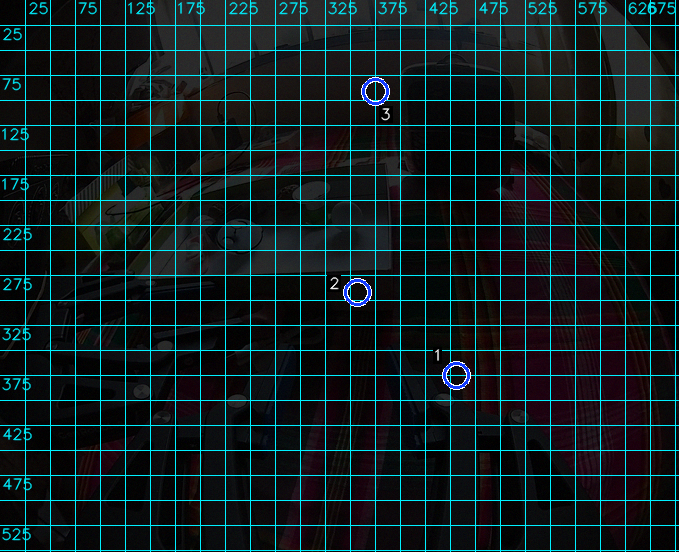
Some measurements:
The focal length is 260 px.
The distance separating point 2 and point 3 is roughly 50.6 centimetres.
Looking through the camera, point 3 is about 43.6 centimetres away.
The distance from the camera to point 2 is 14.9 centimetres.
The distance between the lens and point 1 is 12.3 centimetres.
